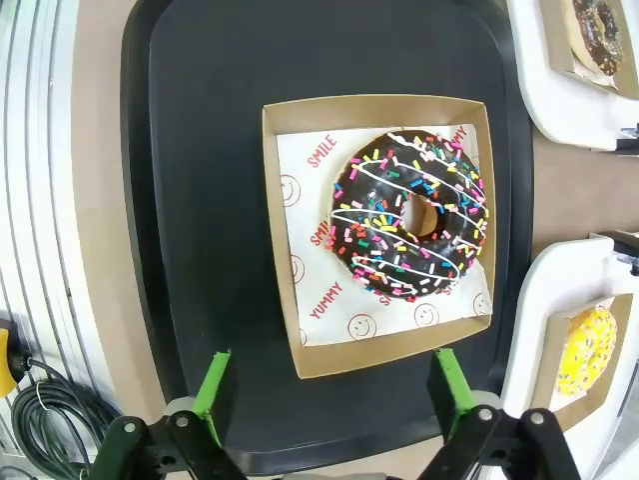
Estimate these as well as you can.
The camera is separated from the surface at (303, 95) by 18cm.
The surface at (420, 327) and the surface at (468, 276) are 4cm apart.
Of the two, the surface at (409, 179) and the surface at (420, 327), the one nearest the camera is the surface at (409, 179).
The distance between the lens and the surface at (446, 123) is 19cm.
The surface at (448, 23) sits 18cm from the camera.
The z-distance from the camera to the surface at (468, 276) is 21cm.
